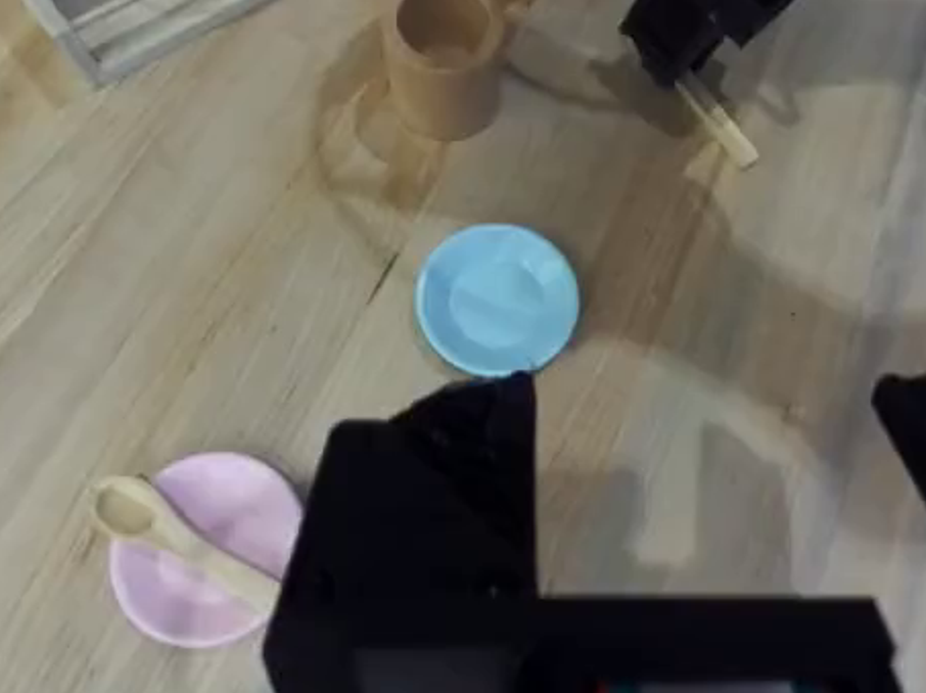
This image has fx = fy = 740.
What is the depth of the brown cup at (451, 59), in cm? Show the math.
Real size ~ 5.3 cm
Opposite edges: (387, 59), (499, 59)
Apparent size = 499 - 387 = 112 px
Distance = focal length * real size / apparent size = 740 * 5.3 / 112 = 35.0 cm
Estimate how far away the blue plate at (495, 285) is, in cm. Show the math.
Real size ~ 7.9 cm
Opposite edges: (415, 300), (577, 300)
Apparent size = 577 - 415 = 162 px
Distance = focal length * real size / apparent size = 740 * 7.9 / 162 = 36.1 cm
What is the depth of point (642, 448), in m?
0.358
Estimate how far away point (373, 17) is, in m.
0.418
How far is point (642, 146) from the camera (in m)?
0.410
